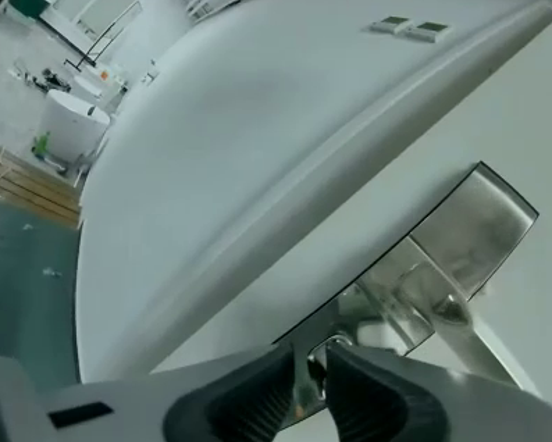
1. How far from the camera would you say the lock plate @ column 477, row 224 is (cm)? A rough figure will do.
approx. 11 centimeters
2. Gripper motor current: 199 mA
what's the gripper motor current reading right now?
The gripper motor current reads 199 mA.
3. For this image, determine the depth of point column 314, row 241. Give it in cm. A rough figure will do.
approx. 18 centimeters
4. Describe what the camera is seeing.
A gripper with black ribbed fingers is up close to a metal door handle and plate on a pale door, with a white wall alongside and a cluttered room in the far background.
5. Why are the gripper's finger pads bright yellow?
They aren't yellow, the finger pads are black.
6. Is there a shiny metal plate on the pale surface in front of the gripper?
Yes, a shiny metal plate is mounted on it.
